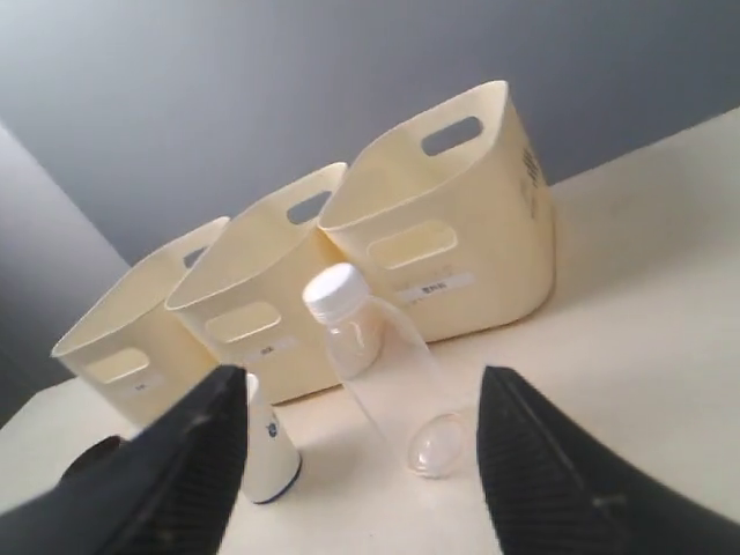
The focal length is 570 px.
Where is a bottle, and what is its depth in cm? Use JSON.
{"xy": [382, 357], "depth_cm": 35.9}
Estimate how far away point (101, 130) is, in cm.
110.0
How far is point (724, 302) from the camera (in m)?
0.387
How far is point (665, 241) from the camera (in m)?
0.473
